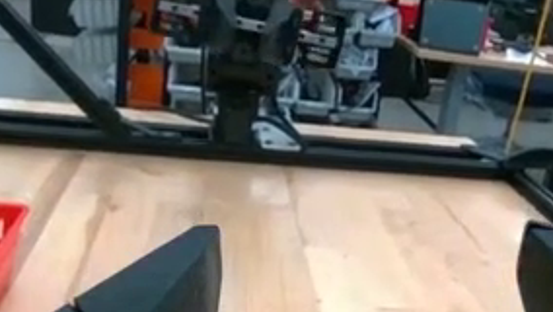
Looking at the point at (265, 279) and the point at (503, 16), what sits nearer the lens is the point at (265, 279).
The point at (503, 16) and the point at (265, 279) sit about 259.7 centimetres from each other.
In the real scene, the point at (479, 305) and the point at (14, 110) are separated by 61.5 centimetres, point to point.
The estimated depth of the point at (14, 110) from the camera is 82.2 centimetres.
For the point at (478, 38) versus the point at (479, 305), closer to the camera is the point at (479, 305).
